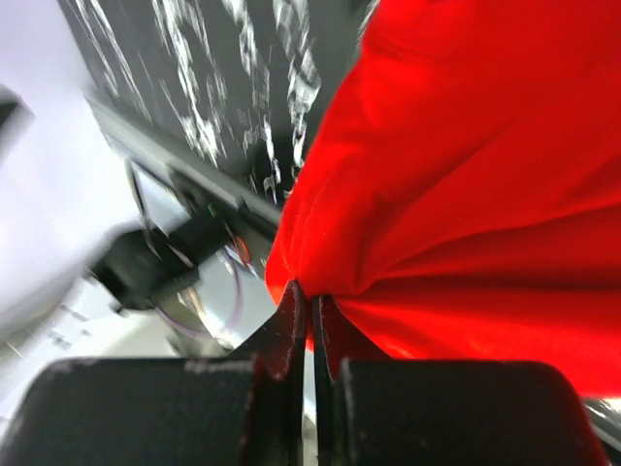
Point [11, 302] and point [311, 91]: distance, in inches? 27.3in
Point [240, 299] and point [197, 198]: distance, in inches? 8.4in
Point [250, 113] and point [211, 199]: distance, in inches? 7.4in
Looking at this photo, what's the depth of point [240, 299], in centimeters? 64.3cm
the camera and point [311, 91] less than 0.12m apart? No
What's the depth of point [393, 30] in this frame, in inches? 7.0in
